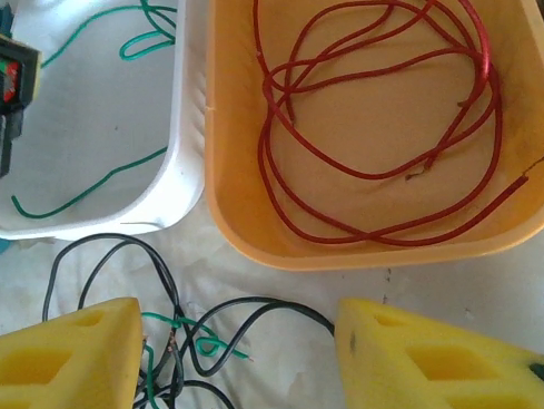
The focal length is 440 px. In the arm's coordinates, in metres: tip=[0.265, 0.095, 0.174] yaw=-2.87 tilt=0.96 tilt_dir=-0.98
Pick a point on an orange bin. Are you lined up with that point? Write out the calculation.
Orange bin: at (373, 124)
Spot straight below the gripper: (364, 343)
Offset right in the image ≈ 0.022 m
Offset up in the image ≈ 0.124 m
Image right, in the arm's axes = (cos(yaw), sin(yaw)) = (cos(-2.87), sin(-2.87)) = (-0.963, -0.268)
Image up, in the arm's axes = (-sin(yaw), cos(yaw)) = (0.268, -0.963)
Move = offset right * image right + offset up * image up = 0.022 * (-0.963, -0.268) + 0.124 * (0.268, -0.963) = (0.012, -0.125) m
Goal = tip + move = (0.265, 0.095) + (0.012, -0.125) = (0.277, -0.030) m
Distance to move = sqrt(0.012^2 + (-0.125)^2) = 0.126 m
Lined up (within 0.02 m)? 0.126 >= 0.02, so no
